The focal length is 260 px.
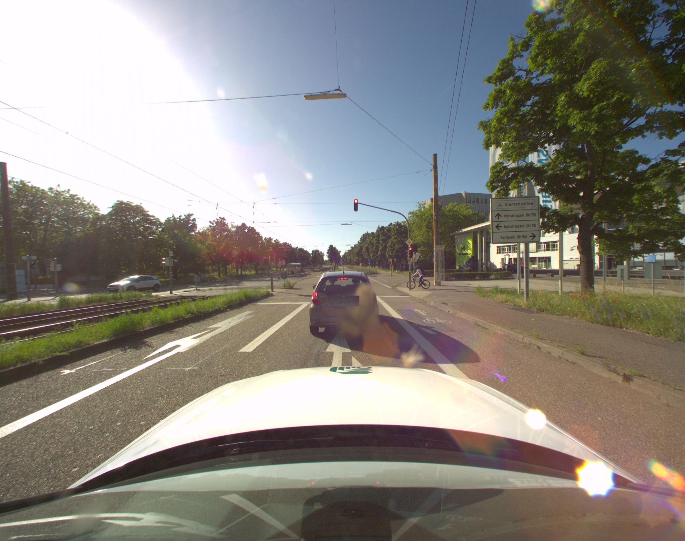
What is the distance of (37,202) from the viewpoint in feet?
136

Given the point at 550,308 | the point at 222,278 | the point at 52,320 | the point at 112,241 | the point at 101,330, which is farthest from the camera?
the point at 222,278

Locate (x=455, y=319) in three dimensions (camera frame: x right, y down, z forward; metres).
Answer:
(3.35, 1.54, 7.94)

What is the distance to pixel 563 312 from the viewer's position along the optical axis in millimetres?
7747

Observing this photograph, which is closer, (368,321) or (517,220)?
(368,321)

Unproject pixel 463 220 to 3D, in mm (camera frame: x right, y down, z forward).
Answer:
(22782, -9392, 50150)

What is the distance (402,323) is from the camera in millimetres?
7381

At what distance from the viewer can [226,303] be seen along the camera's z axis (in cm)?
1069

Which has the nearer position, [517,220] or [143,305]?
[517,220]

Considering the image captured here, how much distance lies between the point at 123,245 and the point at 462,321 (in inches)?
1787

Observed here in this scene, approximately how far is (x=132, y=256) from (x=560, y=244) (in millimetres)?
52637

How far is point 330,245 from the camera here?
56562 mm

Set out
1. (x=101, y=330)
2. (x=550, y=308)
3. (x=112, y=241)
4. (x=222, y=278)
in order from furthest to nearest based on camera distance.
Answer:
(x=222, y=278)
(x=112, y=241)
(x=550, y=308)
(x=101, y=330)

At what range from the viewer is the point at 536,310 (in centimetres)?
876

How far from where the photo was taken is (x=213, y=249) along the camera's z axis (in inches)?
1894

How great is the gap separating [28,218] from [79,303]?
43.5m

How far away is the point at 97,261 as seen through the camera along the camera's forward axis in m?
35.8

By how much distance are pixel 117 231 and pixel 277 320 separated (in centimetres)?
4204

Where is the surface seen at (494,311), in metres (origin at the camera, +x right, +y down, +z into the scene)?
(4.86, 1.39, 8.43)

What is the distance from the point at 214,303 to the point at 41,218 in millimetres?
51911

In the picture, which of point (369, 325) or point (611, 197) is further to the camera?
point (611, 197)

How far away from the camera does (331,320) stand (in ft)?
19.0

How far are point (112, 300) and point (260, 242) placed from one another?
68.0 metres
